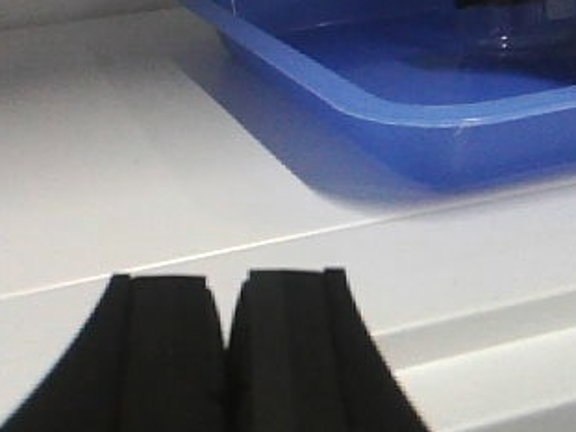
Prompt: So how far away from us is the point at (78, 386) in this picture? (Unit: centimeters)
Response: 8.9

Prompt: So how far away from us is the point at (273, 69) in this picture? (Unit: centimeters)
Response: 34.6

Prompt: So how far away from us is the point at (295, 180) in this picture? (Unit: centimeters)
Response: 30.0

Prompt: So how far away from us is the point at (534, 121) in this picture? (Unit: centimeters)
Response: 26.7

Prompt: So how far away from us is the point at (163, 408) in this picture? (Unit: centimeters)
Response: 9.0

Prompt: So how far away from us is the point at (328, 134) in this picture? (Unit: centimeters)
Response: 33.7

